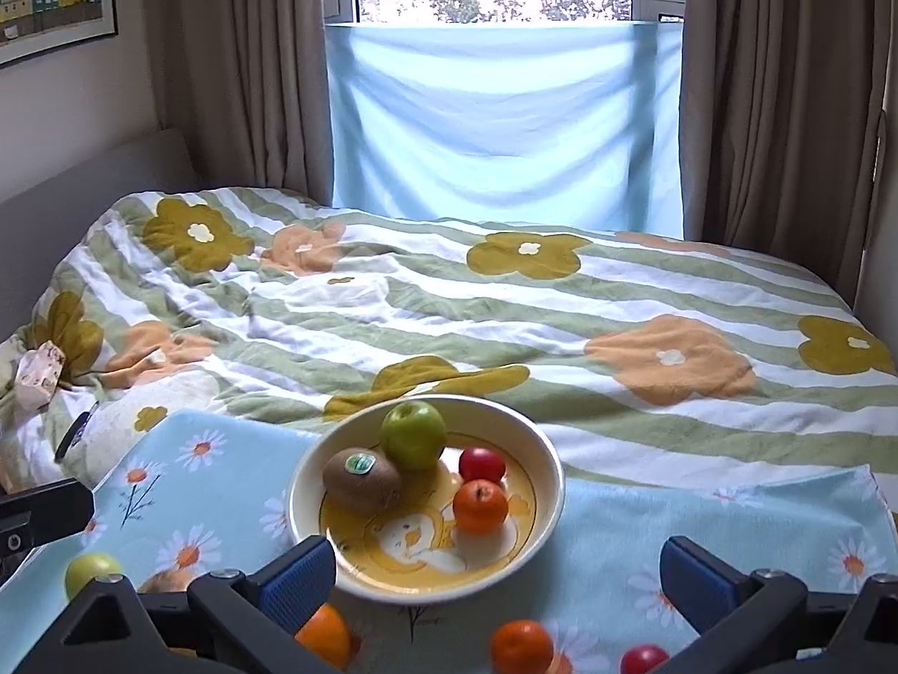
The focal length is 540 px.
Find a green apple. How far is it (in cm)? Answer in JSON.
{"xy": [413, 435], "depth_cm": 39.5}
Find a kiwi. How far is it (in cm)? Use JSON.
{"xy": [361, 477], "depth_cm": 36.8}
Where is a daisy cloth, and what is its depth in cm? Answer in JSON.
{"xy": [198, 500], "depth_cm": 40.6}
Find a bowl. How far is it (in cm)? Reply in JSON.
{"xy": [405, 555], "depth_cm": 35.8}
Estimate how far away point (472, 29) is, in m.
1.265
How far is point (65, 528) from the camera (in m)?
0.130
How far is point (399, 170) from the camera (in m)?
1.586
